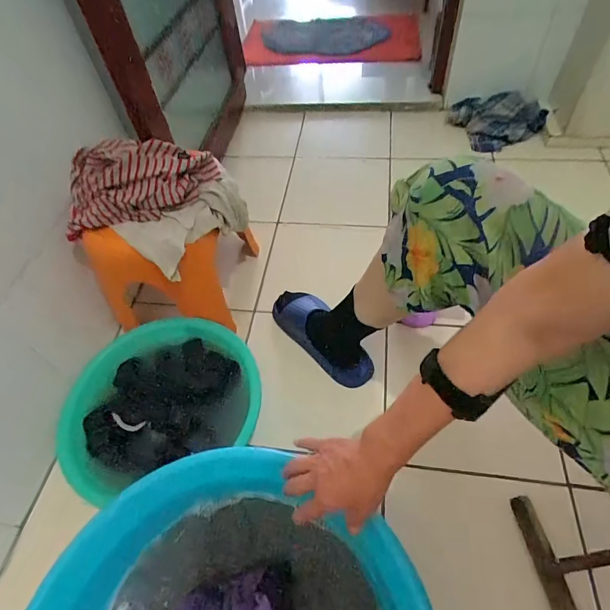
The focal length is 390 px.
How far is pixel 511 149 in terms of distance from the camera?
111.7cm

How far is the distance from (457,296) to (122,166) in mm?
558

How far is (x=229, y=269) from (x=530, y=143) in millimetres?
910

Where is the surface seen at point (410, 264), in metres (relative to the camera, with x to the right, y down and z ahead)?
(0.133, -0.051, 0.498)

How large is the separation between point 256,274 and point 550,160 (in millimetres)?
858

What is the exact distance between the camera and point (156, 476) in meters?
0.568

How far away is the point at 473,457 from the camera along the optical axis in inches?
26.48

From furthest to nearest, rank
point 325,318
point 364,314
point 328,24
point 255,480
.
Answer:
point 328,24 → point 325,318 → point 364,314 → point 255,480

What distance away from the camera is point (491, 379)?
0.351 metres

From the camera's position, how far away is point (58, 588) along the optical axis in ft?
1.659

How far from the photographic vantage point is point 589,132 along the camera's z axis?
1089mm

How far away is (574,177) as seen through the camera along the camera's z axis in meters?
1.105

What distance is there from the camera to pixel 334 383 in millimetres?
793

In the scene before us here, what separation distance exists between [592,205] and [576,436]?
1.053m

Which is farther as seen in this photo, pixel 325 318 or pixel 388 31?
pixel 388 31

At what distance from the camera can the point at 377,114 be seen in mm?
1214

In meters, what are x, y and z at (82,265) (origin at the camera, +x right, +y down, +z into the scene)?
(-0.432, -0.077, 0.766)

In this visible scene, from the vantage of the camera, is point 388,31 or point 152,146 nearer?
point 152,146

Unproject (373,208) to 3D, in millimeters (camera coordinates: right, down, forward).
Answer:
(245, -345, 1409)

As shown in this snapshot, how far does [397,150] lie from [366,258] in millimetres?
323

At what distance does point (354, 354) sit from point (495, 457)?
295 millimetres

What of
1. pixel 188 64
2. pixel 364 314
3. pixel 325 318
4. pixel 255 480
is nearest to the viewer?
pixel 255 480
